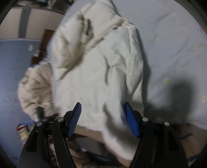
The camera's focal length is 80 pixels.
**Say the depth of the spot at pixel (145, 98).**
155 mm

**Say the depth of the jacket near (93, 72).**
229 mm

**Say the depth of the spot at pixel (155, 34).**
126 mm

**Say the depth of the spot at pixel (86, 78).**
250 mm

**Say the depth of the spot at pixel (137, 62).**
135 mm

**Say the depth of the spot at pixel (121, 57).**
157 mm

